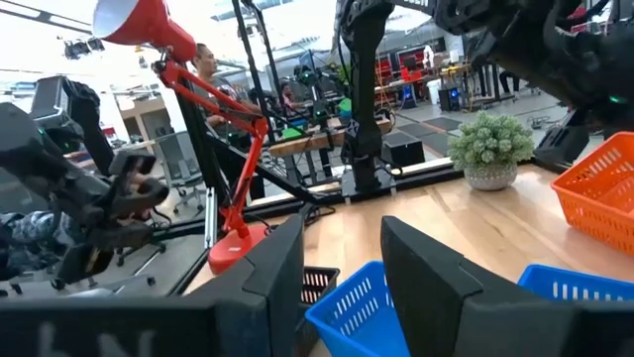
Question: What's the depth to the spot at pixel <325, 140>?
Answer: 82.6 in

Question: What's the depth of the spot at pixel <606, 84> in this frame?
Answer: 12.2 in

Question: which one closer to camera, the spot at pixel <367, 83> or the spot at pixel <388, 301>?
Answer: the spot at pixel <388, 301>

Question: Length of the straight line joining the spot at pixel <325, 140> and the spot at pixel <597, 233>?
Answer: 68.8 in

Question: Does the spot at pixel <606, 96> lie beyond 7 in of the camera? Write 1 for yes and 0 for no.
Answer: 1

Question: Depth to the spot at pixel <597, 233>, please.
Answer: 16.0 in

